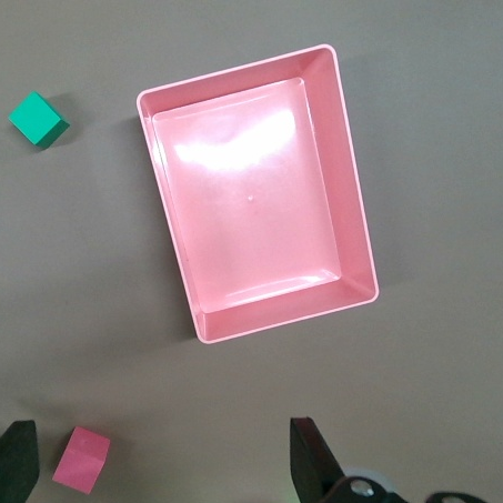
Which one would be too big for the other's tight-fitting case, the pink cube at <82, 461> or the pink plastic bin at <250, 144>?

the pink plastic bin

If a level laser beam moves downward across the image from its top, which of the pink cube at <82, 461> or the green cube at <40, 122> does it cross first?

the green cube

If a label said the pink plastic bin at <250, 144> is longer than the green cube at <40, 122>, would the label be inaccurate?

no

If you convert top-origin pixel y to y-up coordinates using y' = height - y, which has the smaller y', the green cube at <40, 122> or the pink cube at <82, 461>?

the pink cube

